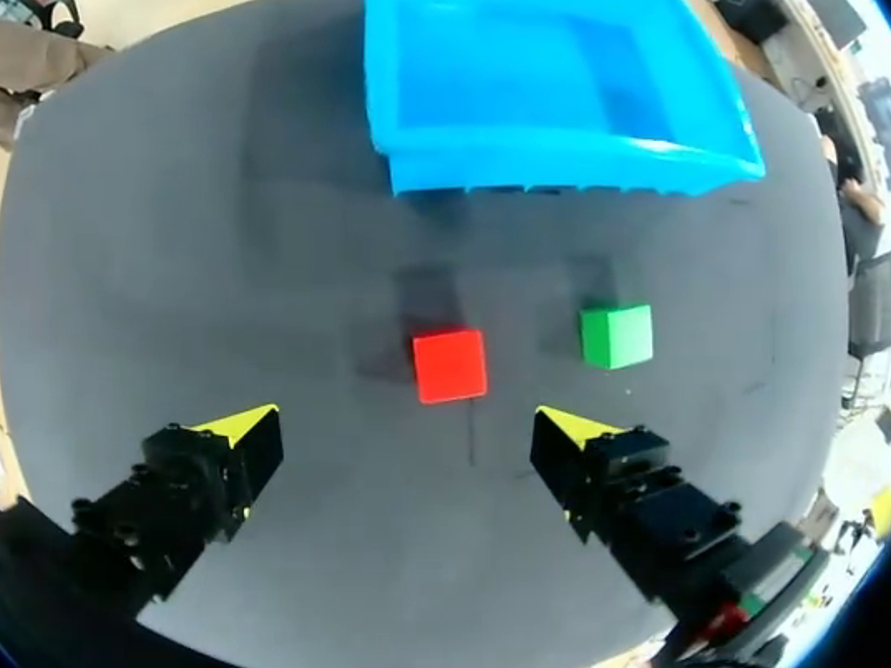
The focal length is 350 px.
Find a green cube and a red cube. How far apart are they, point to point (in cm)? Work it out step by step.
Green cube: pixel (616, 335), depth ≈ 14.7 cm
Red cube: pixel (450, 365), depth ≈ 14.6 cm
Gap in the image plane ≈ 8.4 cm
Depth gap = 14.7 - 14.6 = 0.1 cm
Total distance = sqrt(gap in the image plane^2 + depth gap^2) = sqrt(8.4^2 + 0.1^2) = 8.4 cm
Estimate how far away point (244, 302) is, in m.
0.17
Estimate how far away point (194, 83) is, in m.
0.18
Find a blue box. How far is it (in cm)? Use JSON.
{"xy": [555, 163], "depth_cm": 13.6}
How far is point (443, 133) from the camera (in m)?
0.11
